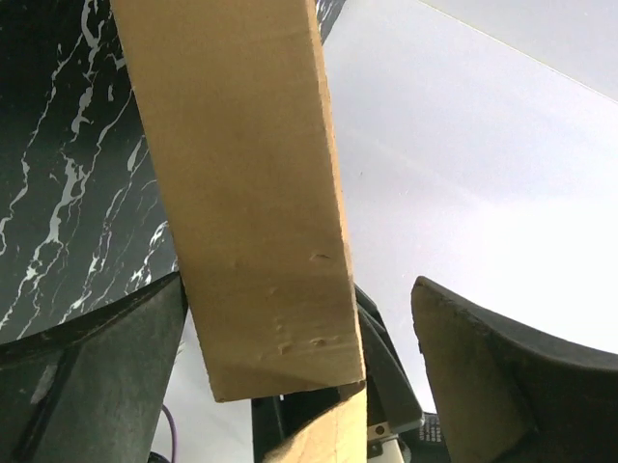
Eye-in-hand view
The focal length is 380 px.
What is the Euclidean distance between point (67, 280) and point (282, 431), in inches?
8.0 inches
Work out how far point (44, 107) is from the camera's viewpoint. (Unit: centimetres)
19.9 centimetres
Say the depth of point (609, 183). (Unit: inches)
24.6 inches
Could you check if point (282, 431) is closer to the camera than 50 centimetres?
yes
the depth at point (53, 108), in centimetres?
20.5 centimetres
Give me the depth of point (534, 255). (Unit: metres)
0.648 metres
